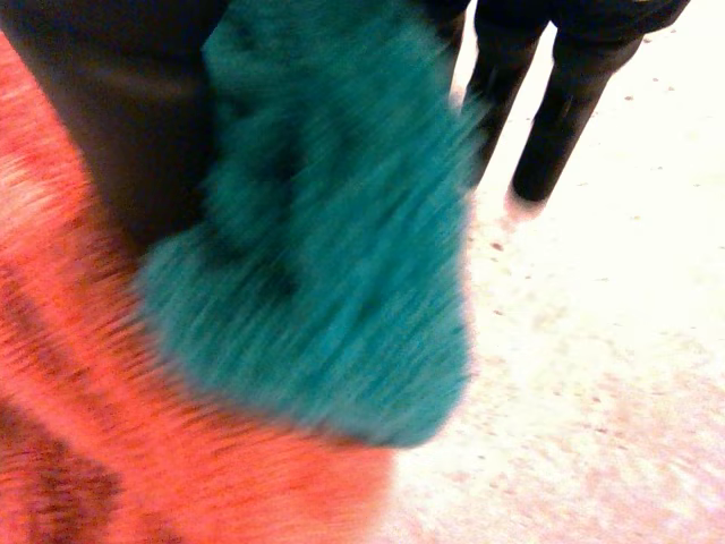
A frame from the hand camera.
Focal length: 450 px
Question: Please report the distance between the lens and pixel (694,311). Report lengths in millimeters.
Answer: I'd say 546 millimeters.

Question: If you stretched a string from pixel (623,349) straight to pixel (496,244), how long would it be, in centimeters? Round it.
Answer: About 20 centimeters apart.

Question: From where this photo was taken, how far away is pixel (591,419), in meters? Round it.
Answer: It's 0.55 meters away.

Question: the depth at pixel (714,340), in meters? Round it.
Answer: It's about 0.55 meters away.

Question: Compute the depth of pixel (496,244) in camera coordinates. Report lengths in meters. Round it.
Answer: Estimated at 0.54 meters.

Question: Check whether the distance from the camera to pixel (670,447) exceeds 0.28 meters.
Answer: yep

